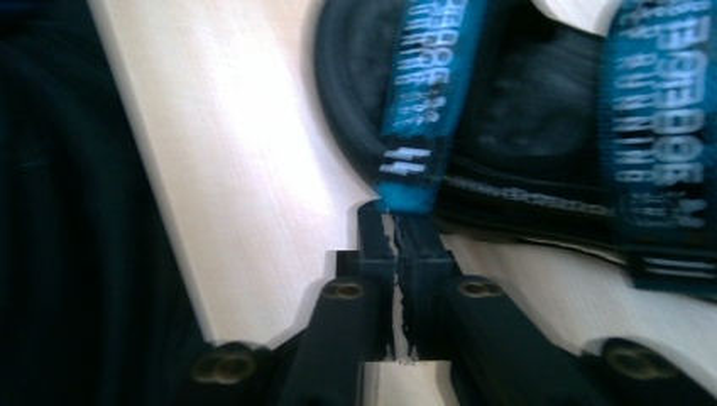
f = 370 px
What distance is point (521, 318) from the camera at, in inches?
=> 2.4
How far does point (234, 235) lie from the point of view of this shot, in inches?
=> 6.5
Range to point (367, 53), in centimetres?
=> 12.6
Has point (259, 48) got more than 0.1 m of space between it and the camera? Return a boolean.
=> true
